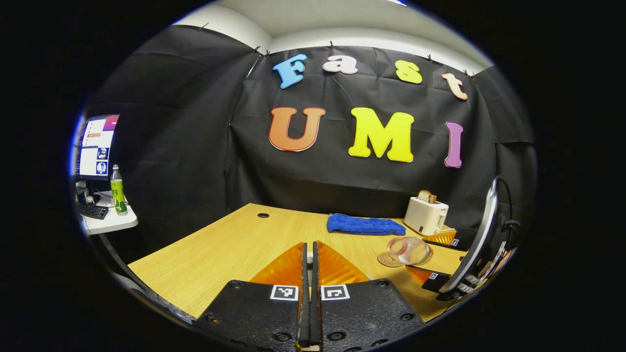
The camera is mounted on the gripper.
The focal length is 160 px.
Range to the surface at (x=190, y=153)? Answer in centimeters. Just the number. 59.8
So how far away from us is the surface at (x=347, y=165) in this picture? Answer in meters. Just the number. 0.737
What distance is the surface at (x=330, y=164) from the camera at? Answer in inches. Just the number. 29.5
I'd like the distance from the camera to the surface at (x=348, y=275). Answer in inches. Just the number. 3.4
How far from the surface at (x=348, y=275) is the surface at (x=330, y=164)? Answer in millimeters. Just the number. 686
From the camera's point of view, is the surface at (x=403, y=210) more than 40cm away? Yep.
